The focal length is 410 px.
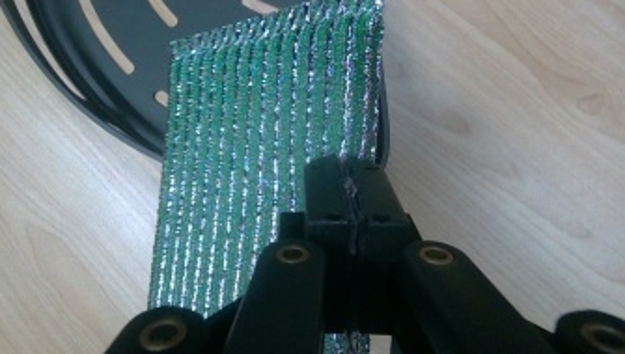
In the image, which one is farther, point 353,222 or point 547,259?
point 547,259

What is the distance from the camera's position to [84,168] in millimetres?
243

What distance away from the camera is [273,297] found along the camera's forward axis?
63 mm

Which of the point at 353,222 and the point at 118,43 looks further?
the point at 118,43

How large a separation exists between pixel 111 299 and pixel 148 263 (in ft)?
0.098

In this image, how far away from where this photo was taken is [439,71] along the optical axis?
0.779 ft

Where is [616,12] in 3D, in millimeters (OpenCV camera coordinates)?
(175, -95, 236)

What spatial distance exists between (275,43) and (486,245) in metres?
0.158

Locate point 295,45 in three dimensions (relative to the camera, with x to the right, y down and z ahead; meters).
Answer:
(-0.006, -0.046, 0.142)

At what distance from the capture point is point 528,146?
0.229 metres

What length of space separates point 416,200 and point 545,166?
73mm

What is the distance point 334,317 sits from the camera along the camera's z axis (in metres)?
0.081

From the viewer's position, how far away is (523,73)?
0.235 m

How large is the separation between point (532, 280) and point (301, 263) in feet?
0.641

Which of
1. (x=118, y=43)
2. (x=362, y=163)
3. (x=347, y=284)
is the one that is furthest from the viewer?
(x=118, y=43)

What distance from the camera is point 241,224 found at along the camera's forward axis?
0.144 meters

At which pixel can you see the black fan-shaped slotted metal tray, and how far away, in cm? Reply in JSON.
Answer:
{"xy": [92, 25], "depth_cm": 25.3}

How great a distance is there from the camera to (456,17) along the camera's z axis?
0.241 metres
